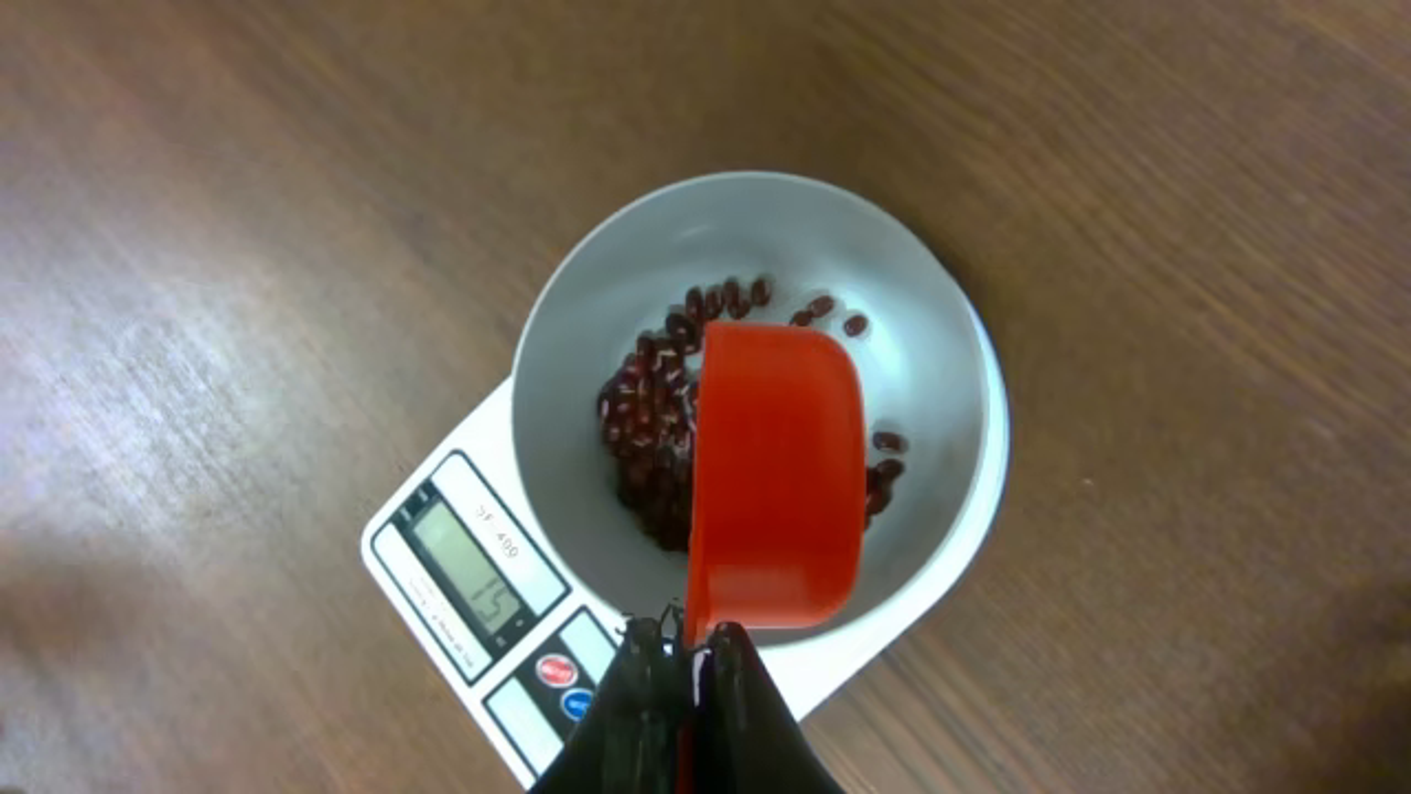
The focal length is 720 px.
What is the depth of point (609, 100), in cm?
29.1
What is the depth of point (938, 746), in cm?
23.6
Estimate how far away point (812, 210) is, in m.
0.189
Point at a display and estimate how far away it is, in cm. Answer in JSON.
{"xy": [444, 537], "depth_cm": 26.0}
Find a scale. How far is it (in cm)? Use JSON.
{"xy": [516, 631], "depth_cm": 25.1}
